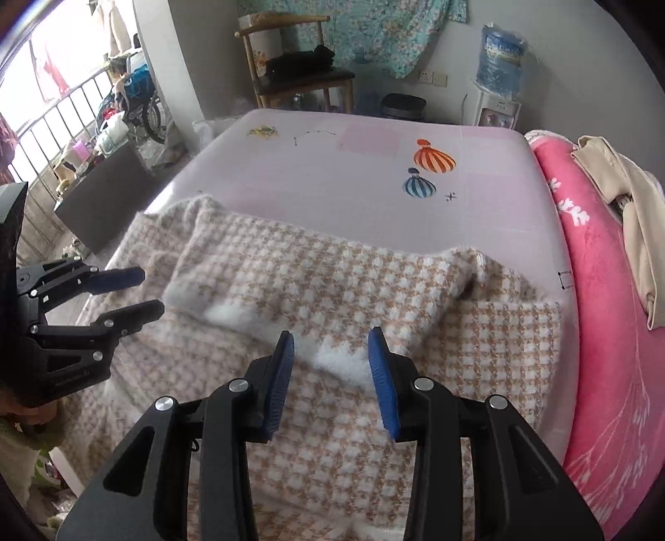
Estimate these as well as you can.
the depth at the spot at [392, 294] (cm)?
18.2 cm

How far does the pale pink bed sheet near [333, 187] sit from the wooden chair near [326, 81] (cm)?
85.6 cm

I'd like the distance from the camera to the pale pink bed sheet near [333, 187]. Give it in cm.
30.9 cm

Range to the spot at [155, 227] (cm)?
25.2 cm

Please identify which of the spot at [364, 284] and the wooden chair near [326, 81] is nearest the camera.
the spot at [364, 284]

